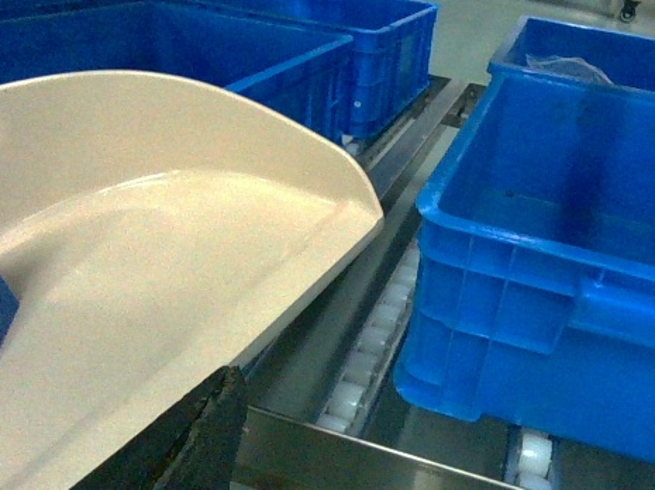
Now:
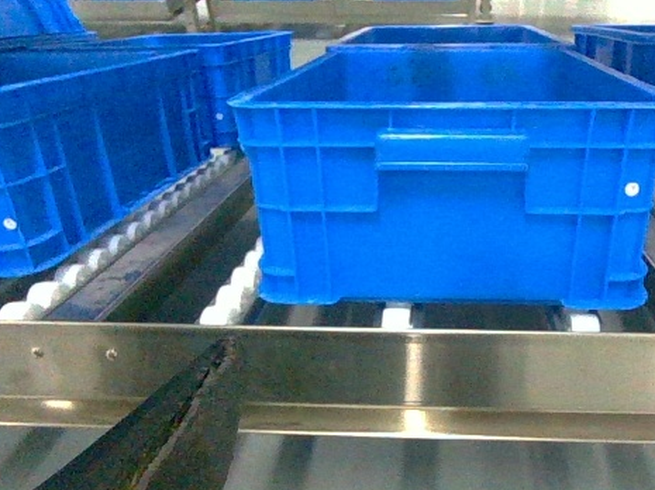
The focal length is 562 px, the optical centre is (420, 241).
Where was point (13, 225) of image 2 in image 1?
hidden
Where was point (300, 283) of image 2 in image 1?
[442, 393]
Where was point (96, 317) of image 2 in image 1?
hidden
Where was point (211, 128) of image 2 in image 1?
[347, 117]
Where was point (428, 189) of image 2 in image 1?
[618, 349]
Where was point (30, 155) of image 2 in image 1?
hidden
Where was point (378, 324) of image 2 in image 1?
[514, 449]
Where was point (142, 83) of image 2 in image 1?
[297, 81]
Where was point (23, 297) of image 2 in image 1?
hidden
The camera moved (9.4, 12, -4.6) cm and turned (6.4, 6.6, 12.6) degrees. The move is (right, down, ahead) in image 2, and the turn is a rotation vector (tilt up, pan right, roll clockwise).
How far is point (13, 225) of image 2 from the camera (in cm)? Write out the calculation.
Same point in image 1: hidden, so can't triangulate
Depth by eye ≈ 47.4 cm
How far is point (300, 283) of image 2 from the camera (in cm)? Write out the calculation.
Same point in image 1: (442, 393)
Lens distortion: small
Corrected for the turn = (442, 393) rotated by (-6.4, -6.6, -12.6) degrees = (418, 460)
Shift in y = 460 - 283 = 177 px
Pixels from centre = 460 - 241 = 219 px
Depth = (focal length * move down - pixels from centre * move ahead) / shift = (562 * 12 - 219 * (-4.6)) / 177 = (6744 - (-1007.4)) / 177 = 7751.4 / 177 = 43.8 cm
